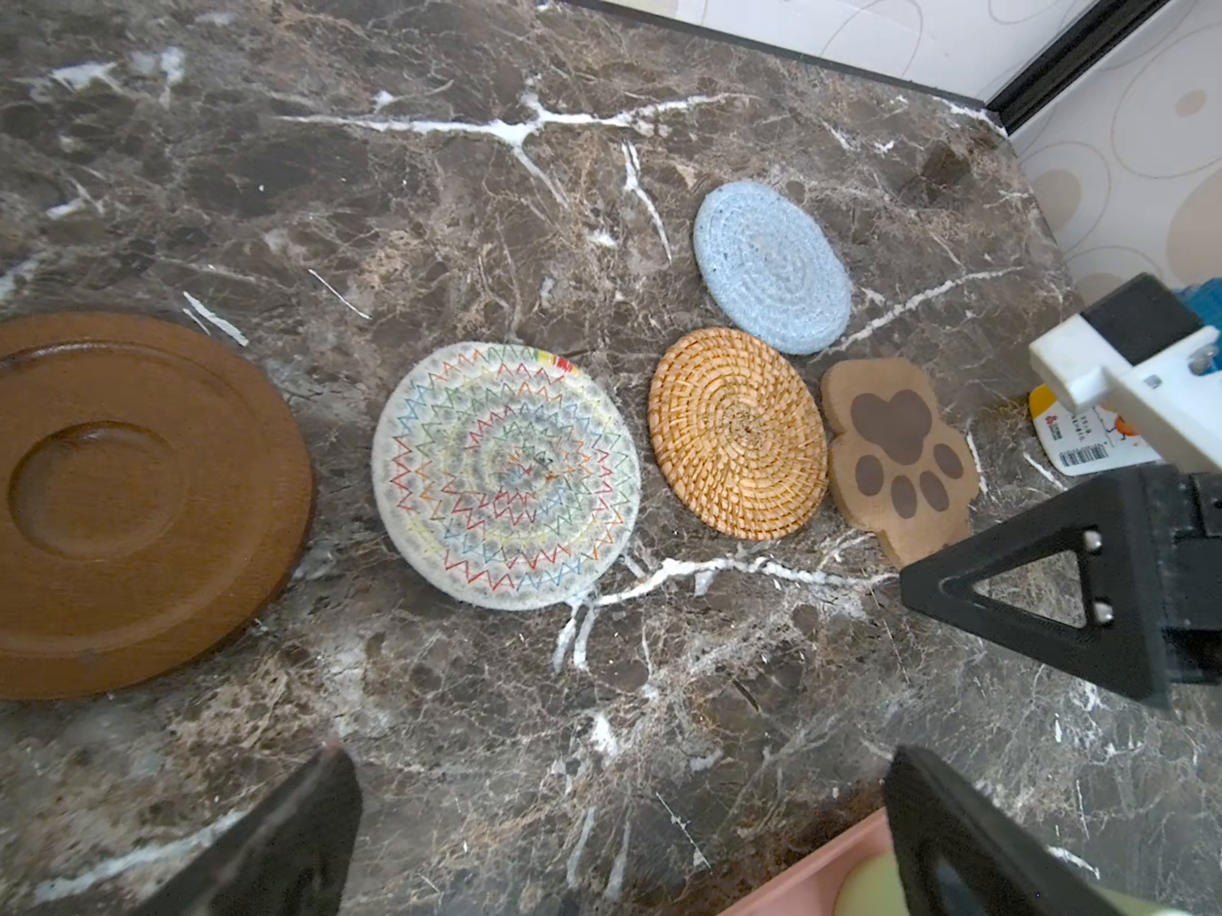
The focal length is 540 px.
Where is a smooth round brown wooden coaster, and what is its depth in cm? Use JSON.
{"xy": [91, 466], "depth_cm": 16.1}
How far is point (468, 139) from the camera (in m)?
0.258
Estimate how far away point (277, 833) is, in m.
0.073
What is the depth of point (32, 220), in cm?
17.9
